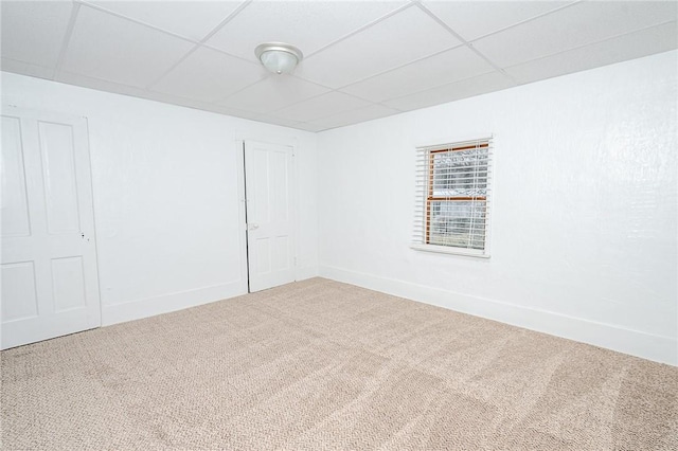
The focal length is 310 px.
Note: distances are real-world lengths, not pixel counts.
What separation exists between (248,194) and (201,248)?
965 mm

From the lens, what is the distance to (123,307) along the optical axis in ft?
11.1

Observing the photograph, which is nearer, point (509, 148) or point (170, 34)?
point (170, 34)

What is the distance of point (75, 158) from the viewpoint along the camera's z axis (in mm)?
3059

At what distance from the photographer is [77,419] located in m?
1.88

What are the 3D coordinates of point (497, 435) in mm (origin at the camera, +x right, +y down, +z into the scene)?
(899, 1193, 1741)

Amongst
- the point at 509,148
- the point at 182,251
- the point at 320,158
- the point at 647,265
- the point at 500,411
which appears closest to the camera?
the point at 500,411

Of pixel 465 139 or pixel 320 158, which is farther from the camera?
pixel 320 158

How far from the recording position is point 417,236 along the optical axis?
403cm

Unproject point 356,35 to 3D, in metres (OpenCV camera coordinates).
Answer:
(0.12, -1.32, 2.12)

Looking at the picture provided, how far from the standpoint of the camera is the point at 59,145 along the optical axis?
117 inches

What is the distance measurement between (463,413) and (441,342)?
0.98 meters

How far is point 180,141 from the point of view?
3.75 meters

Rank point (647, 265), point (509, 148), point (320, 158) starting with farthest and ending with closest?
point (320, 158) > point (509, 148) > point (647, 265)

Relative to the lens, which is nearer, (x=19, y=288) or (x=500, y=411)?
(x=500, y=411)

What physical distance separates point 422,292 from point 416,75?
257 cm

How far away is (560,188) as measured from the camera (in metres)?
2.91

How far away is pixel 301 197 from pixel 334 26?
3.25 meters

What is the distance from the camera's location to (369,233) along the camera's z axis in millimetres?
4586

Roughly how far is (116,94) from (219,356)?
292 centimetres

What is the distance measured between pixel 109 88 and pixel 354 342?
11.5ft

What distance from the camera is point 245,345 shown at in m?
2.85

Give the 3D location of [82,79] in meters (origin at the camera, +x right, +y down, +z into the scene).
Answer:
(-2.42, -1.37, 2.89)
